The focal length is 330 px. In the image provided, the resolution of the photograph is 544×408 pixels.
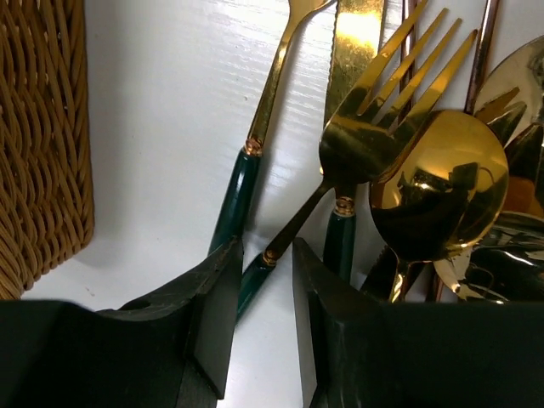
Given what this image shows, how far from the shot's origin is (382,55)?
10.1 cm

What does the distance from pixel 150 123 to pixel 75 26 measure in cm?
5.0

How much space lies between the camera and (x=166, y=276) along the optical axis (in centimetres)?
19.9

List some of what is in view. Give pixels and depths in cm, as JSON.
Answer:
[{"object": "gold cutlery", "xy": [442, 178], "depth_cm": 9.7}]

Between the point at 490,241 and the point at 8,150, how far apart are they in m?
0.18

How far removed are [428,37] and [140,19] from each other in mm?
112

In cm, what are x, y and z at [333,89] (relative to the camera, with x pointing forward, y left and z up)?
(11.3, -1.8, 3.8)

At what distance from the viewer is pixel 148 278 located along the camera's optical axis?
0.21 m

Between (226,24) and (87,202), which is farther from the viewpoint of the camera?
(87,202)

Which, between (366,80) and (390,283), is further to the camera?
(390,283)

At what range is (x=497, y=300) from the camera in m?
0.10

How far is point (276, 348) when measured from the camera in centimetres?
18.4

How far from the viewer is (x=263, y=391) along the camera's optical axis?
0.21 metres

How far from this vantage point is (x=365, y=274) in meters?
0.14

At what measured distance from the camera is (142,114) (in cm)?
15.6

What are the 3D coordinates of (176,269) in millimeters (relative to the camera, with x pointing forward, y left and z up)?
(192, 60, -39)

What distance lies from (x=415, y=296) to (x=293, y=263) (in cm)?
5.2

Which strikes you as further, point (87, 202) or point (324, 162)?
point (87, 202)
